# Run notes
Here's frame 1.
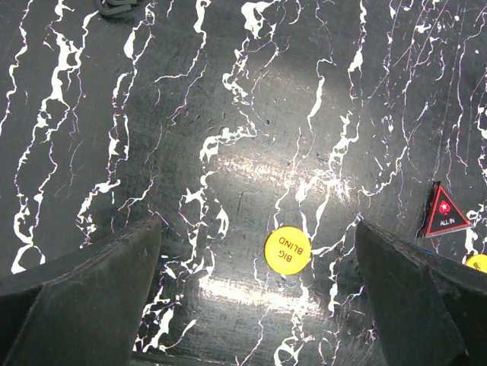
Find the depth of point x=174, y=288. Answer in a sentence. Point x=174, y=288 has a depth from the camera of 32.0 cm.
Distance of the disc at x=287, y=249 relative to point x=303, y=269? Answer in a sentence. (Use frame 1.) Taking depth into account, point x=303, y=269 and the disc at x=287, y=249 are 2.9 cm apart.
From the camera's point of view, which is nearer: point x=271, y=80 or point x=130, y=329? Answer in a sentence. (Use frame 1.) Out of point x=271, y=80 and point x=130, y=329, closest to the camera is point x=130, y=329.
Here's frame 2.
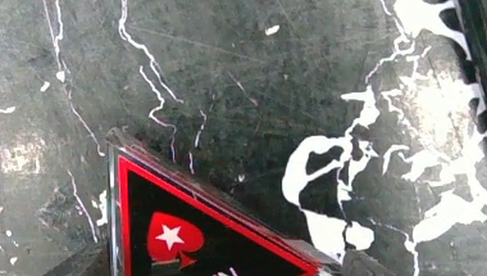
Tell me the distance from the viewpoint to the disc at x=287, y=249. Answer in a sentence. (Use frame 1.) The range from the camera to the disc at x=287, y=249 is 33.7 cm.
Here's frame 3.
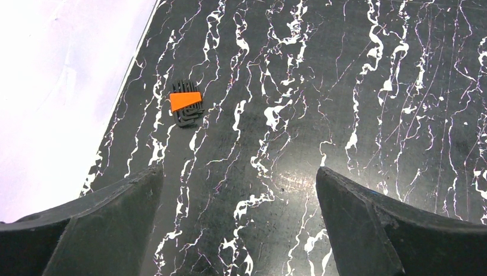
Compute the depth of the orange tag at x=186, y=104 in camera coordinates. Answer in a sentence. In camera coordinates, the orange tag at x=186, y=104 has a depth of 41.1 cm.
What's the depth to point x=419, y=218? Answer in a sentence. The camera is separated from point x=419, y=218 by 7.4 cm.
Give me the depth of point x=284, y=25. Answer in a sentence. From the viewpoint of this photo, point x=284, y=25 is 44.8 cm away.
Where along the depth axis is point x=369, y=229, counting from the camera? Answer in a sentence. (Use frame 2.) Point x=369, y=229 lies at roughly 14.9 cm from the camera.
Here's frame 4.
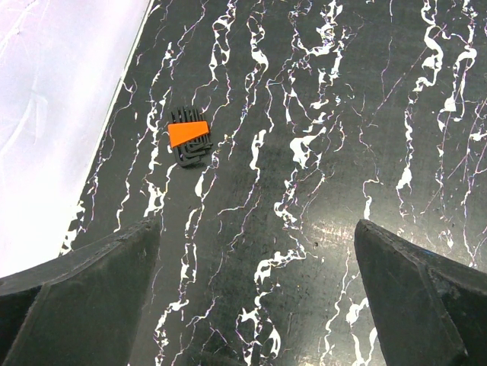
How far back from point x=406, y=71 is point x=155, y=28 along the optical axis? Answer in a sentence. Point x=155, y=28 sits deeper in the scene than point x=406, y=71, by 7.2 cm.
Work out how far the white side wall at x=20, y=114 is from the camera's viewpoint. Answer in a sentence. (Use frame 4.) The depth of the white side wall at x=20, y=114 is 36.4 cm.
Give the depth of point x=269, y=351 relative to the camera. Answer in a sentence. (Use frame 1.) The range from the camera to point x=269, y=351 is 33.1 cm.
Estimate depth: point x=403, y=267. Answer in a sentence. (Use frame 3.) The camera depth at point x=403, y=267 is 6.9 cm.
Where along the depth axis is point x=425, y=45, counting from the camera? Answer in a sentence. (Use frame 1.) Seen from the camera, point x=425, y=45 lies at a depth of 38.2 cm.
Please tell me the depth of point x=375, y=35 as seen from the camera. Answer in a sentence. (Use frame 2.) Point x=375, y=35 sits 13.3 cm from the camera.
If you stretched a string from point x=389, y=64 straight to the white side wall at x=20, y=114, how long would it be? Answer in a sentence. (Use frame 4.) Measured point to point, point x=389, y=64 and the white side wall at x=20, y=114 are 43.3 cm apart.
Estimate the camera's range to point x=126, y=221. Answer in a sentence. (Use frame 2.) Point x=126, y=221 has a depth from the camera of 13.8 cm.
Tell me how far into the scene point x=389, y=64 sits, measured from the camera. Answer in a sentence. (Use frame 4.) Looking through the camera, point x=389, y=64 is about 40.7 cm away.
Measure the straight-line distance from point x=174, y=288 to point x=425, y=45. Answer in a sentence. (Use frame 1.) In the real scene, point x=174, y=288 and point x=425, y=45 are separated by 39.6 cm, point to point.
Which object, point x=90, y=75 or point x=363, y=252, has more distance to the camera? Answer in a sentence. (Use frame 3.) Of point x=90, y=75 and point x=363, y=252, the camera is farther from point x=90, y=75.
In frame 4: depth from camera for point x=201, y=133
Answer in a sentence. Point x=201, y=133 has a depth from the camera of 41.2 cm.
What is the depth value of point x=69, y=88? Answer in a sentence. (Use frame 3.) From where the picture was taken, point x=69, y=88 is about 37.5 cm away.
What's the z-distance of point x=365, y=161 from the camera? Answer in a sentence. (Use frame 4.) The distance between the camera and point x=365, y=161 comes out to 38.1 cm.
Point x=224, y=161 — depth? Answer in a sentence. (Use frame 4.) Measured from the camera, point x=224, y=161 is 40.7 cm away.
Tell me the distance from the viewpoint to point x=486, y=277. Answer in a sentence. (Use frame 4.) In camera coordinates, point x=486, y=277 has a depth of 8.0 cm.
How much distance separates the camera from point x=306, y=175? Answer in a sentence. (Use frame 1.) Point x=306, y=175 appears at a camera distance of 34.8 cm.
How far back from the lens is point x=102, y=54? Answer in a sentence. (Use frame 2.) Seen from the camera, point x=102, y=54 lies at a depth of 13.9 cm.
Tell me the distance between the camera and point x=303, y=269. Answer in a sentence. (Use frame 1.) The picture puts point x=303, y=269 at a depth of 34.2 cm.
